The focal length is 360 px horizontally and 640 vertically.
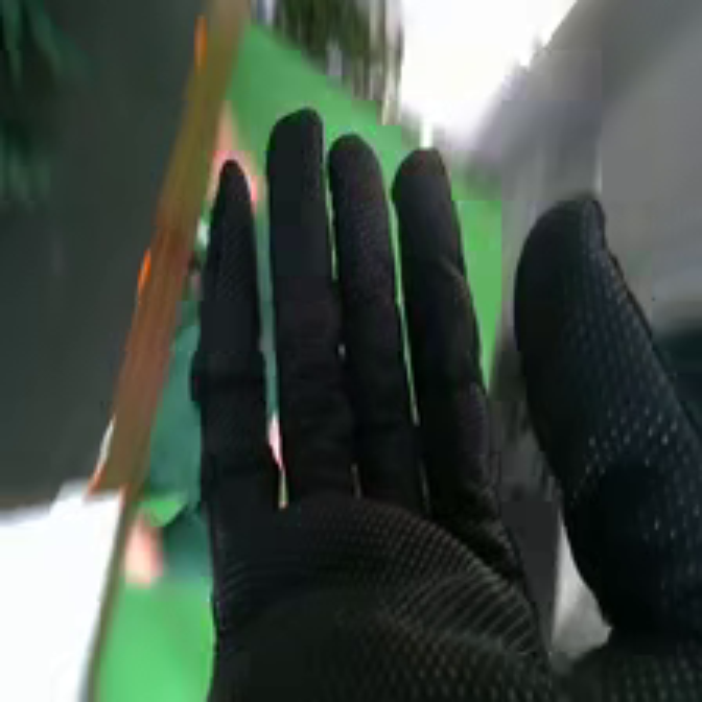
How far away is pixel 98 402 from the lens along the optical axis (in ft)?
0.96

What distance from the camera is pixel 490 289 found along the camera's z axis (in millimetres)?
1581

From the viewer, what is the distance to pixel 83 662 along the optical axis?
309mm

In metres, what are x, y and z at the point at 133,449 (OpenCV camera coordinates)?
(-0.228, 0.059, 0.362)

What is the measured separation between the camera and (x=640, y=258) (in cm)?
248.1

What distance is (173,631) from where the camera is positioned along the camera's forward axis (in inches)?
41.88

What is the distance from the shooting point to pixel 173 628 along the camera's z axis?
1.06 m

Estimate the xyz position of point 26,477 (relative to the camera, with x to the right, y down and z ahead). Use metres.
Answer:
(-0.207, 0.046, 0.222)

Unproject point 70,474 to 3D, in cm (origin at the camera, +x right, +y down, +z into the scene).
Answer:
(-21.4, 5.4, 26.4)

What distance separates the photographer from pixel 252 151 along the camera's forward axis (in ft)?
4.39

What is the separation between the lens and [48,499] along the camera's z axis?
0.799 feet

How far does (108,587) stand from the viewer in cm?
34.1
